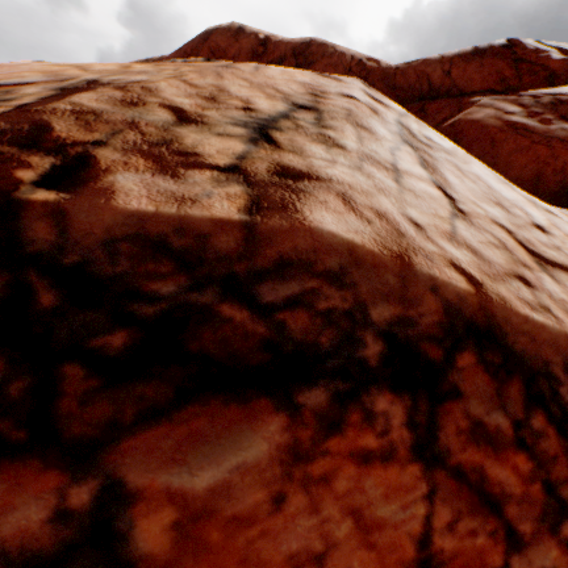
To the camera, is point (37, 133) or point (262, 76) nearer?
point (37, 133)

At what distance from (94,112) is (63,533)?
2791 mm

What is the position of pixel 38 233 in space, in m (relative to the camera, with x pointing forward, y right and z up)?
(2.35, -1.29, 0.27)

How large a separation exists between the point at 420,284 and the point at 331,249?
68cm

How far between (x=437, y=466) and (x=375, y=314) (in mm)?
1055

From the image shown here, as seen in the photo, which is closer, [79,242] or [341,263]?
[79,242]

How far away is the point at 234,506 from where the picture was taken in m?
2.22

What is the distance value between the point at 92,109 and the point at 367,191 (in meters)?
2.17

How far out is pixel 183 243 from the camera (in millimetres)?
2457

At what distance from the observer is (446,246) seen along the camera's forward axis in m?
3.20

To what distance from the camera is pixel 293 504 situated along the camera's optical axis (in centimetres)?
231

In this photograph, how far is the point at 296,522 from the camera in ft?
7.53

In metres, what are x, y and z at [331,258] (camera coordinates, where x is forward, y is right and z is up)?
(2.61, 0.31, 0.16)

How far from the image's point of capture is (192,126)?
3.41 metres

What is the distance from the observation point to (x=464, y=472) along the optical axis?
2675mm

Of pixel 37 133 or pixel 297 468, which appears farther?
pixel 37 133

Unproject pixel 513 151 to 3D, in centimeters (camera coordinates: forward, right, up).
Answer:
(1052, 594, 341)

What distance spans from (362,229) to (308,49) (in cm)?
1673

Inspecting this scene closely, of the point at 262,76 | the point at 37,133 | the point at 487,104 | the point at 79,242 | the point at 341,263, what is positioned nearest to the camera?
the point at 79,242

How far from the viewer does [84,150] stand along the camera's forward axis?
2850 mm

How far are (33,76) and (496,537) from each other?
5.79 metres

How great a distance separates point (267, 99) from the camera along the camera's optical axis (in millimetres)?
4186

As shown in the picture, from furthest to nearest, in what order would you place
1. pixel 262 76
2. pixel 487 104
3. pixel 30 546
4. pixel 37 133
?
1. pixel 487 104
2. pixel 262 76
3. pixel 37 133
4. pixel 30 546
